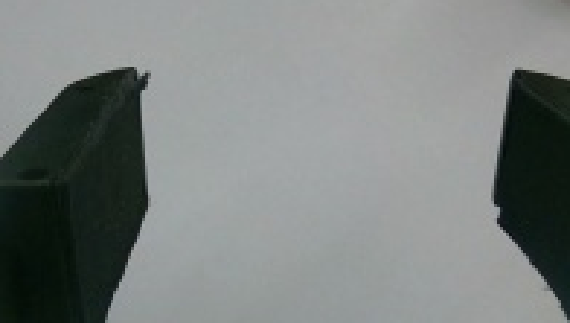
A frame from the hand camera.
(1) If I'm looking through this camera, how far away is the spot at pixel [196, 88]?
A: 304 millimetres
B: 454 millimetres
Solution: A
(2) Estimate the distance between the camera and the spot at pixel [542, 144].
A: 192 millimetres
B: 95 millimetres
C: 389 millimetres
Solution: B
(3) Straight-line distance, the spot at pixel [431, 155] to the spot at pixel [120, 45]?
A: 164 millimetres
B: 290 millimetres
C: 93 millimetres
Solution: A
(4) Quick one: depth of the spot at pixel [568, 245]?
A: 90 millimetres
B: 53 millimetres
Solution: A
